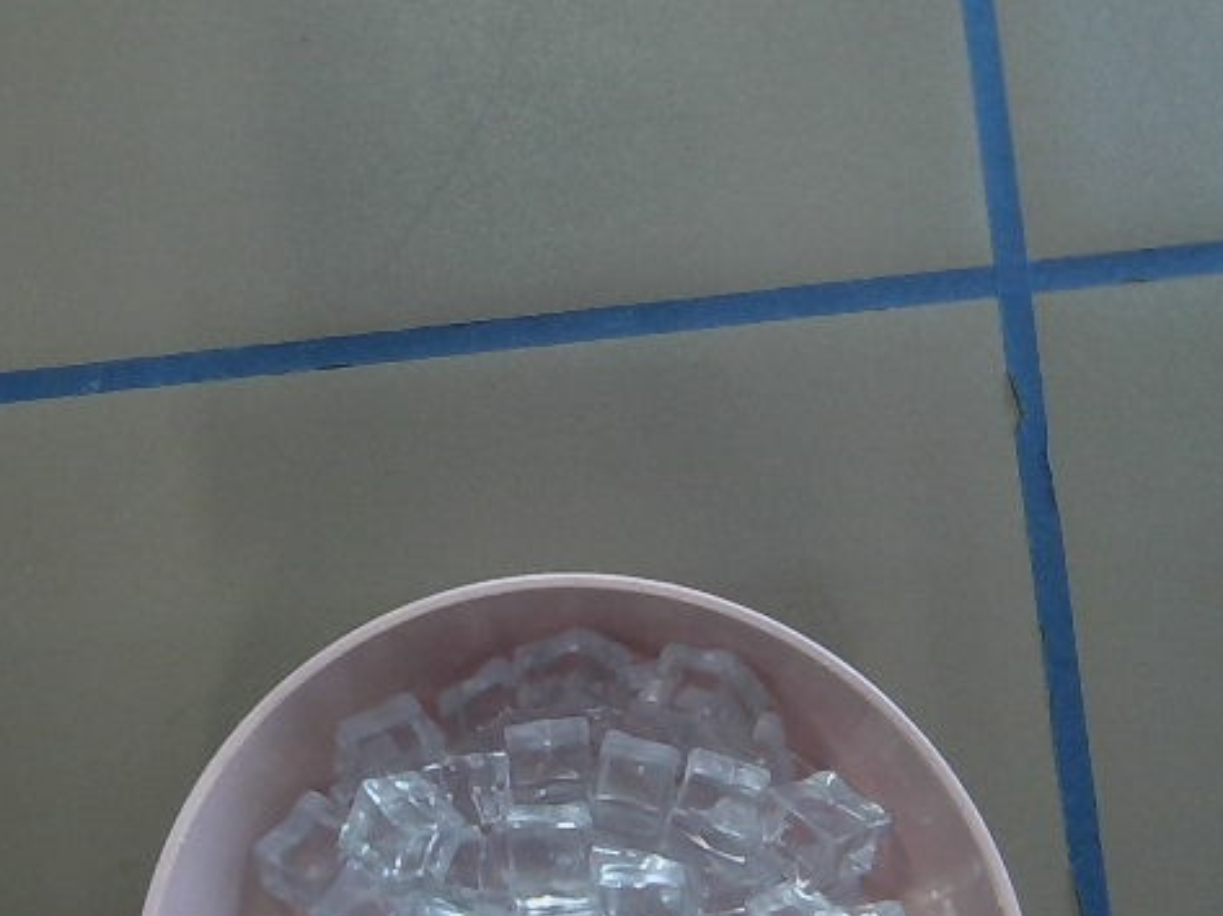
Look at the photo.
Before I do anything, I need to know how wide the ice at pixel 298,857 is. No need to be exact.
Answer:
roughly 28 mm
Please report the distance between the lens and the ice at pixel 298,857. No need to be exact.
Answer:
roughly 321 mm
